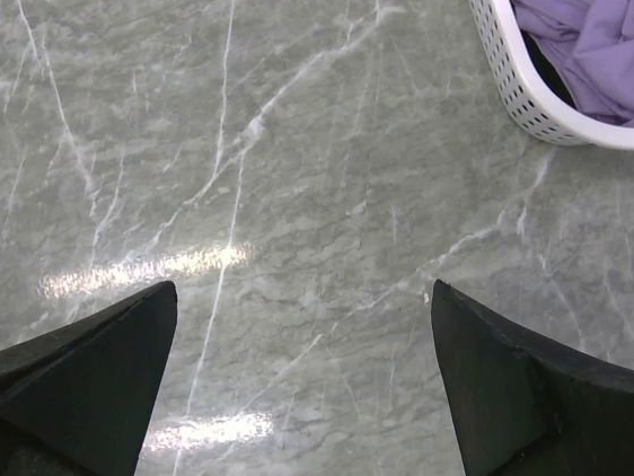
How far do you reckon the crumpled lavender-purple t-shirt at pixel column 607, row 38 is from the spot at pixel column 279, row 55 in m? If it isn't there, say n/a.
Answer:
About 0.228 meters.
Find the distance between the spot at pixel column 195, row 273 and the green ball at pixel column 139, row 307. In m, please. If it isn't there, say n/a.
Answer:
n/a
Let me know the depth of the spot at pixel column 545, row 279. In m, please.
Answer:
About 0.328 meters.
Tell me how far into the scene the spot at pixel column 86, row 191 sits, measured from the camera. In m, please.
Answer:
About 0.353 meters.
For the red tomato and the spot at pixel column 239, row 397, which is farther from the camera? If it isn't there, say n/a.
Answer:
n/a
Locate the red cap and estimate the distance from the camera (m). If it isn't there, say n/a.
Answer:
n/a
